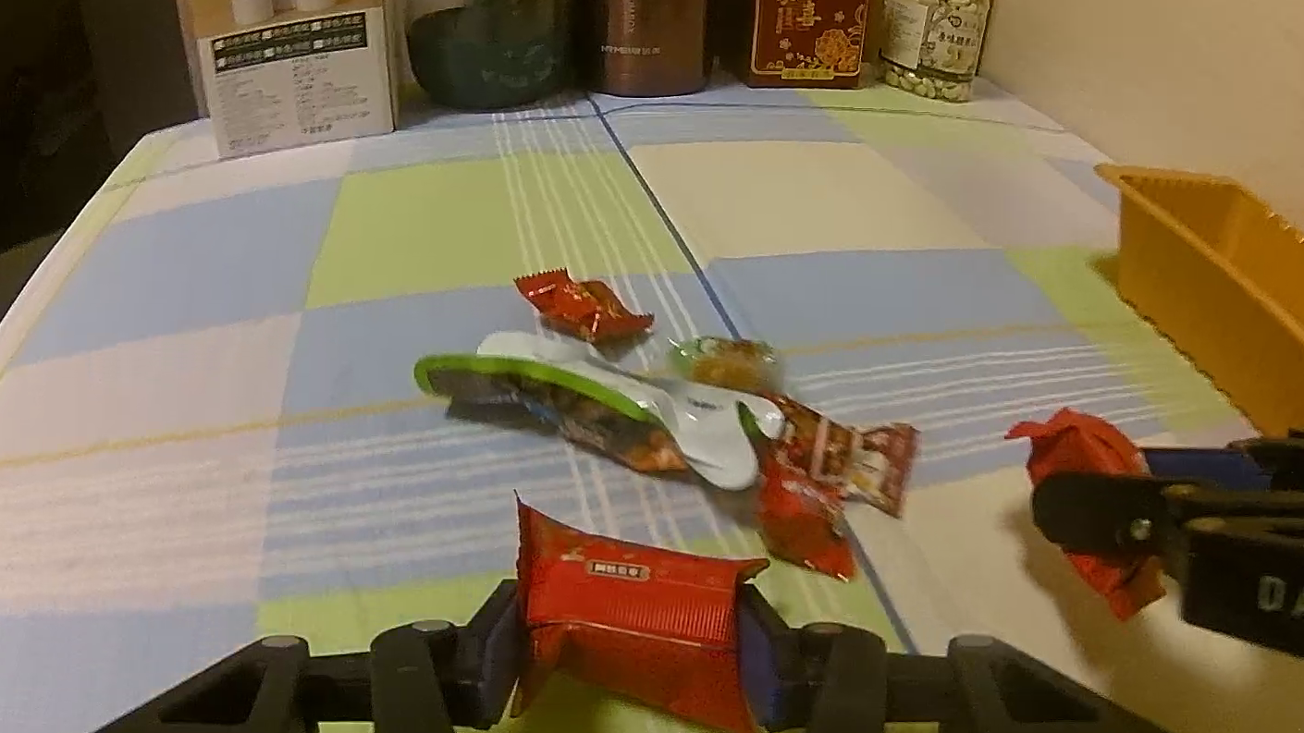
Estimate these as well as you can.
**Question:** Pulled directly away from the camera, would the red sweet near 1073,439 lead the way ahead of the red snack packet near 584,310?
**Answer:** no

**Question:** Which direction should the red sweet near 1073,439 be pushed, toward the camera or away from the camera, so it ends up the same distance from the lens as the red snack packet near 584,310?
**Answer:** away from the camera

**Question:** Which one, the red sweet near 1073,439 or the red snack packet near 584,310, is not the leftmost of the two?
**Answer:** the red sweet

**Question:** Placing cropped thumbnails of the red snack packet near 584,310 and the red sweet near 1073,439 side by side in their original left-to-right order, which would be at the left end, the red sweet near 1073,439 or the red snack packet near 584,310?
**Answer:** the red snack packet

